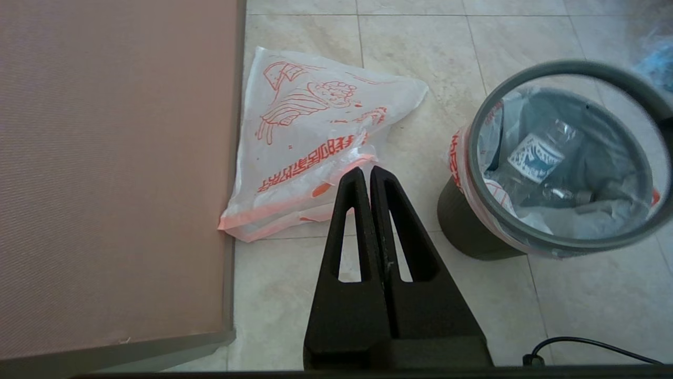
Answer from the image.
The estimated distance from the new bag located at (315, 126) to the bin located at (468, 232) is 32.6 cm.
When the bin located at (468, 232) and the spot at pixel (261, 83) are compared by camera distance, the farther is the spot at pixel (261, 83).
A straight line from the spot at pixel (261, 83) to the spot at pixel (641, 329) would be 92.7 cm long.
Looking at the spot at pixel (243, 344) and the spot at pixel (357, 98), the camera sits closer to the spot at pixel (243, 344).
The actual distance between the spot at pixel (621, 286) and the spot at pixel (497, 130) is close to 49.2 cm.
